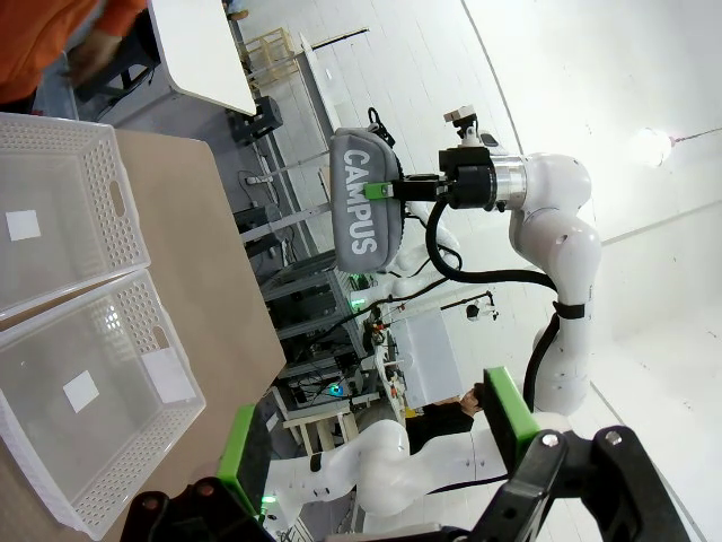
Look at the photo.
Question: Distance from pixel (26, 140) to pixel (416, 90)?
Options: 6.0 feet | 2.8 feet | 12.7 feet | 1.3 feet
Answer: 12.7 feet

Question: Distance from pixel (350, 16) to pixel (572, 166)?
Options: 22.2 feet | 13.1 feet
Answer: 13.1 feet

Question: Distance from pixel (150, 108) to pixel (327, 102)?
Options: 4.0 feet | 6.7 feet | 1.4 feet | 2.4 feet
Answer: 6.7 feet

